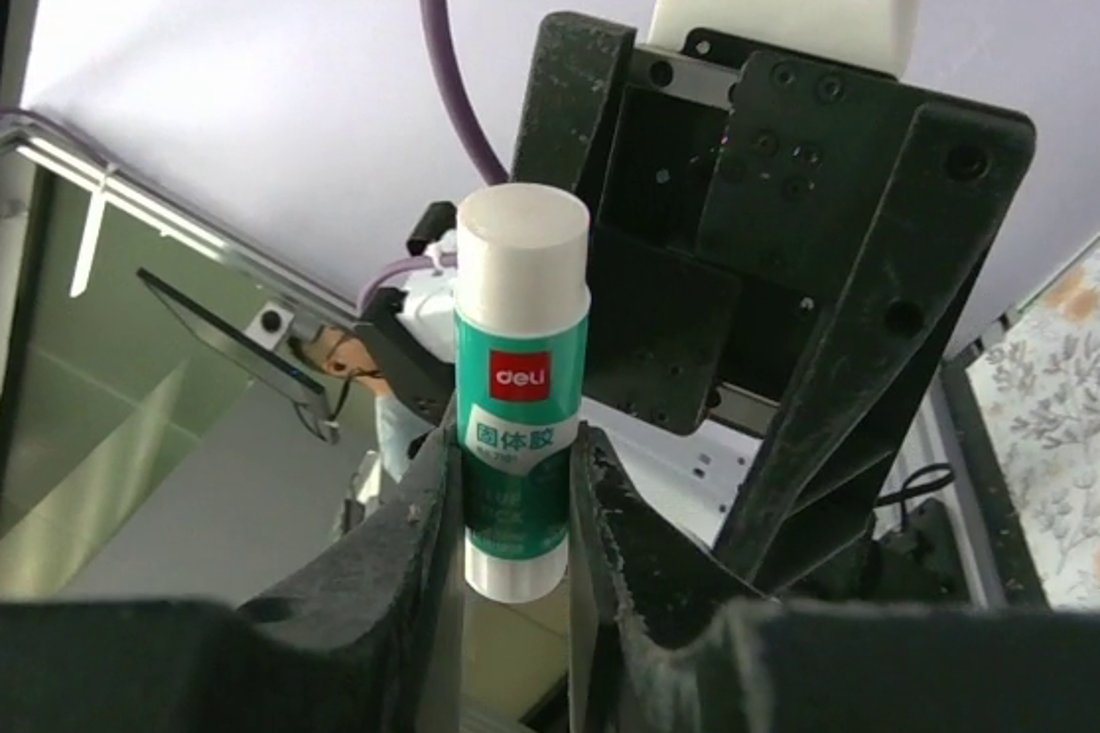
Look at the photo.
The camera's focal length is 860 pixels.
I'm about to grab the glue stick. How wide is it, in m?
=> 0.018 metres
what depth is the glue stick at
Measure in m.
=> 0.111 metres
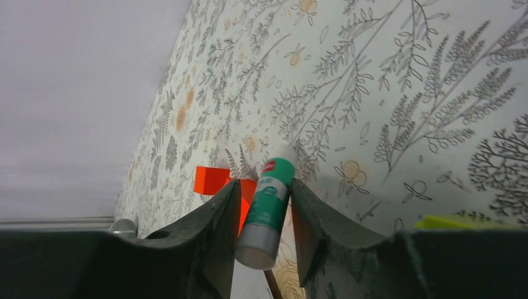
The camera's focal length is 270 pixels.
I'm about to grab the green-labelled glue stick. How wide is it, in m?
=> 0.017 metres
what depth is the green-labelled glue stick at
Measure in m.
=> 0.113 metres
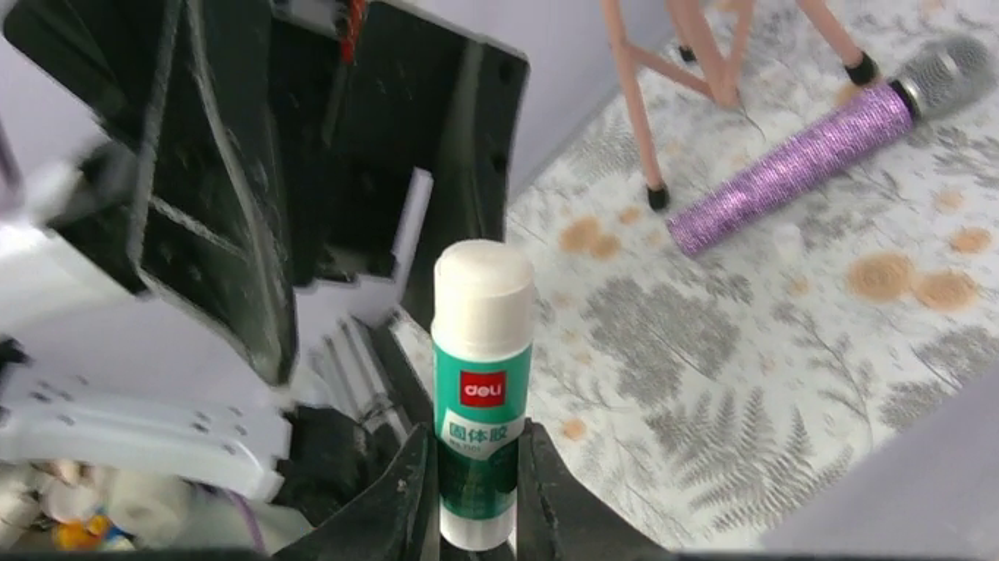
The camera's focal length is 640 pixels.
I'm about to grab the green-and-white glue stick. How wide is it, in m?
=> 0.018 metres
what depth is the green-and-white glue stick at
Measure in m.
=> 0.107 metres
